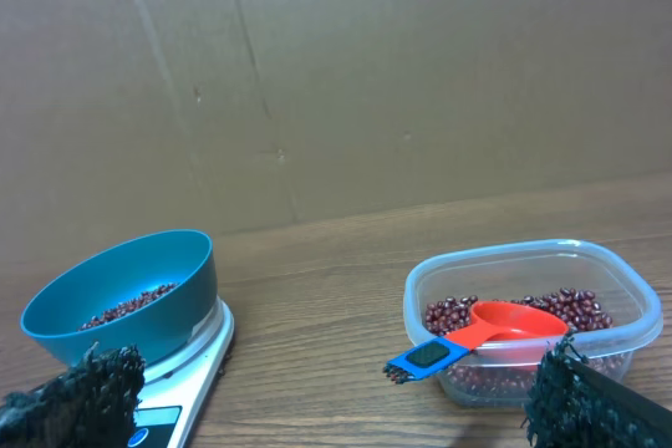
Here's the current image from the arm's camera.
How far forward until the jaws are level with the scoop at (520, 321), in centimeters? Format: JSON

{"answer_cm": 17.4}

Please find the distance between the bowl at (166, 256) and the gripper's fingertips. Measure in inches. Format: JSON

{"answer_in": 15.8}

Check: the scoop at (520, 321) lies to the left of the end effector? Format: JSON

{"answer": false}

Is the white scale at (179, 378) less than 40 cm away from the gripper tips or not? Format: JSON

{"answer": true}

